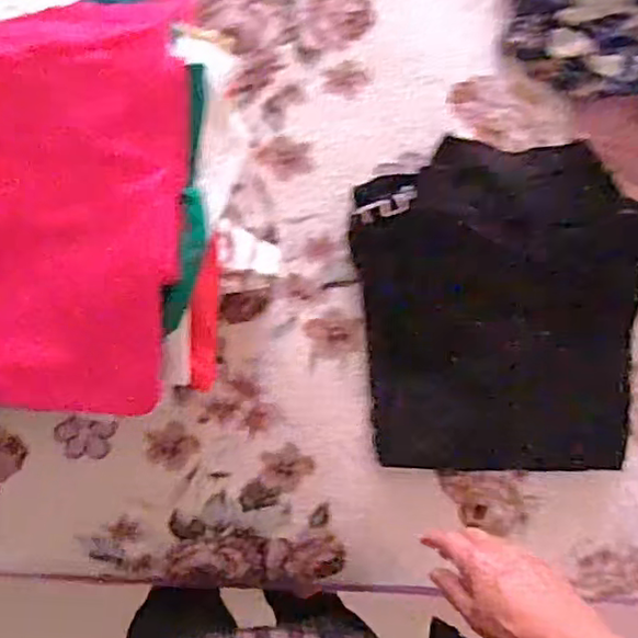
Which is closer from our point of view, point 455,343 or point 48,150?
point 48,150

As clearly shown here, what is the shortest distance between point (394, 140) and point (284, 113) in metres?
0.114

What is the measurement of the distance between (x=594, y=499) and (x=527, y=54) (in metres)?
0.445

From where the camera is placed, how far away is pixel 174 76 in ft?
1.649

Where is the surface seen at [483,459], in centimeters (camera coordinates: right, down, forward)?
(14.5, 13.8, 72.0)

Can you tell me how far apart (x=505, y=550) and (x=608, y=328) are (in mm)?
288

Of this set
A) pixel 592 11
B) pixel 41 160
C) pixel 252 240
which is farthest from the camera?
pixel 592 11

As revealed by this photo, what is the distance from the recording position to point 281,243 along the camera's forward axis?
69.1 cm

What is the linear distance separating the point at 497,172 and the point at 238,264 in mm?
251

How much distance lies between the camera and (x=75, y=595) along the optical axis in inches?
31.20

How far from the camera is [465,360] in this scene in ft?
2.328

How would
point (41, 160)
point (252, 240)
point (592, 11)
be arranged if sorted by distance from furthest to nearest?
point (592, 11)
point (252, 240)
point (41, 160)

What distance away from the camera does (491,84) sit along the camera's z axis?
0.756 meters

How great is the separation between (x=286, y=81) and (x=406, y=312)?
26.4 centimetres

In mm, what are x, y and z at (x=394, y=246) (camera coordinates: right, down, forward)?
(59, -69, 686)

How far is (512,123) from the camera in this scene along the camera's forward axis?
2.487ft

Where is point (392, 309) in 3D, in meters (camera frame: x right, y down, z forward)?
(0.060, -0.009, 0.697)

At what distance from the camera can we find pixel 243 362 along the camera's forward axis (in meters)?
0.675

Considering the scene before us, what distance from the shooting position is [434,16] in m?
0.753

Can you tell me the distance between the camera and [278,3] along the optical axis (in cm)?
71.3

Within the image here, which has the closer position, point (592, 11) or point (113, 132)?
point (113, 132)

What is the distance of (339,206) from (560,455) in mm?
320
